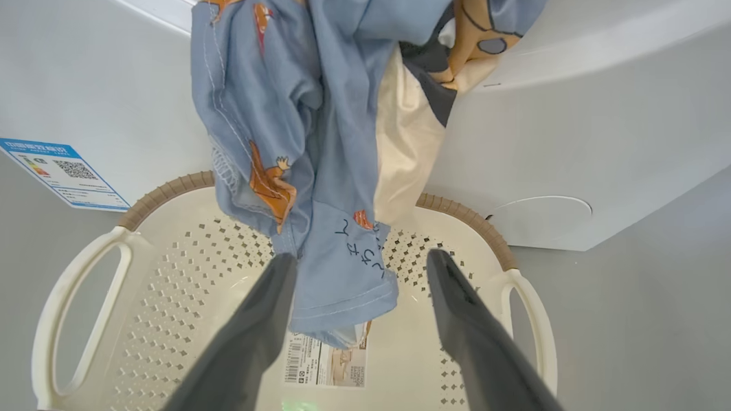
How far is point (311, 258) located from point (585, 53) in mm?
193

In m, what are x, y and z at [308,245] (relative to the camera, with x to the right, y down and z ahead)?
(-0.033, 0.024, 0.198)

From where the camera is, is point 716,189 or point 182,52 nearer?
point 182,52

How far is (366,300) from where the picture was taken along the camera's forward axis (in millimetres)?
202

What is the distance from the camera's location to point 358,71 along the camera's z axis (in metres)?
0.127

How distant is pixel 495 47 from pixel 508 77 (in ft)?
0.208

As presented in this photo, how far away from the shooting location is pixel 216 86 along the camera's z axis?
0.132m

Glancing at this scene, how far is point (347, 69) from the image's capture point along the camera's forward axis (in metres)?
0.124

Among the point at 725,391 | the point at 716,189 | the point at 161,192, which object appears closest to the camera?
the point at 161,192

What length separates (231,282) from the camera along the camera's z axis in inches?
13.92

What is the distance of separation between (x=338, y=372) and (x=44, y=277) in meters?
0.326

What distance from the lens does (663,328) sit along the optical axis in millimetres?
385

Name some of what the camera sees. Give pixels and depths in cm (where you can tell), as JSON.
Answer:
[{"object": "paper label", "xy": [328, 364], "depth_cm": 32.8}, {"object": "basket", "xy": [82, 265]}]

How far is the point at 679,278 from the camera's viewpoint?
422mm

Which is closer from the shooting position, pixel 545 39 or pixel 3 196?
pixel 545 39

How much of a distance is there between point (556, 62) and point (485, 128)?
56 mm

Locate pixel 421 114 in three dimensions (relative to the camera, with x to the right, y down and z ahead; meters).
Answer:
(0.027, -0.043, 0.156)

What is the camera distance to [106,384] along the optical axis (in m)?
0.222
